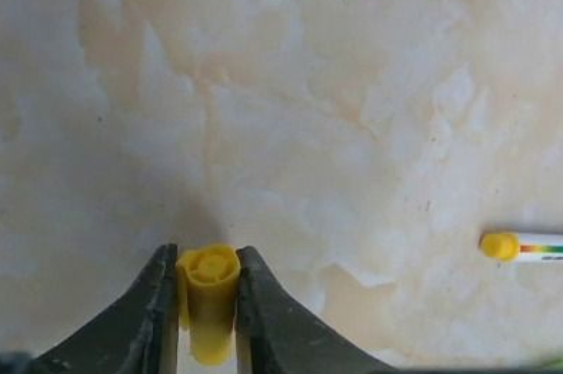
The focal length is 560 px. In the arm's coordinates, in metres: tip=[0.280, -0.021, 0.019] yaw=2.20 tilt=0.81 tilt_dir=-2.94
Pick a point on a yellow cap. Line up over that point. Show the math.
Yellow cap: pixel (209, 275)
Going straight down, the gripper lands at: (198, 254)
Offset right in the image ≈ -0.010 m
Offset up in the image ≈ 0.003 m
Image right, in the arm's axes = (cos(yaw), sin(yaw)) = (cos(2.20), sin(2.20)) = (-0.589, 0.808)
Image up, in the arm's axes = (-sin(yaw), cos(yaw)) = (-0.808, -0.589)
Move = offset right * image right + offset up * image up = -0.010 * (-0.589, 0.808) + 0.003 * (-0.808, -0.589) = (0.003, -0.010) m
Goal = tip + move = (0.280, -0.021) + (0.003, -0.010) = (0.283, -0.031) m
Length of the move = sqrt(0.003^2 + (-0.010)^2) = 0.010 m
Lined up before moving (within 0.02 m)? 0.010 < 0.02, so yes
